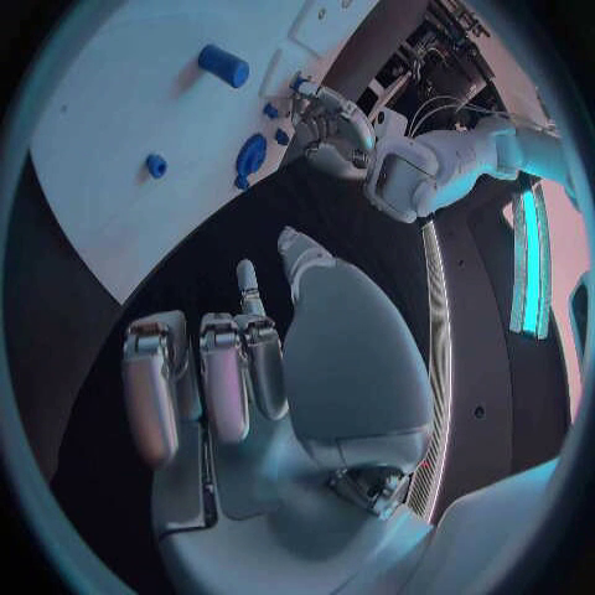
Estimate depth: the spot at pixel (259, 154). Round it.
9 in, roughly.

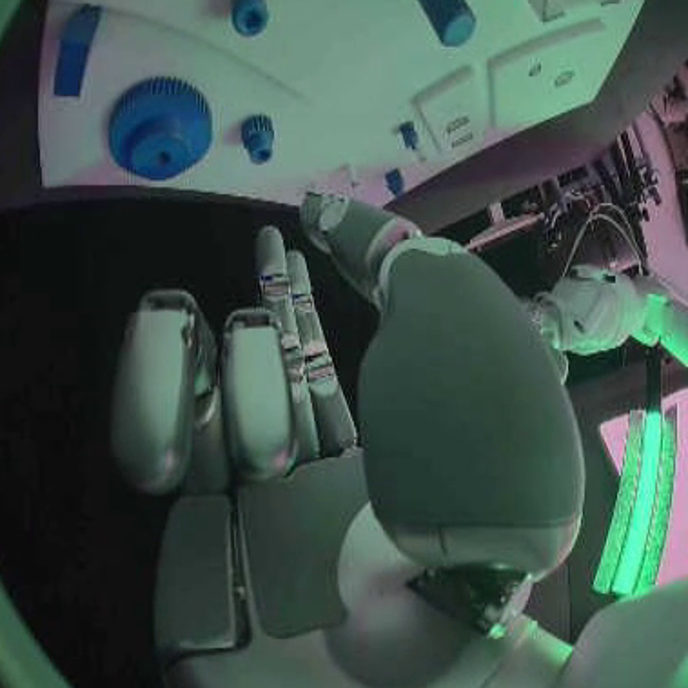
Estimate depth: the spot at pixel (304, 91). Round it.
5 in, roughly.

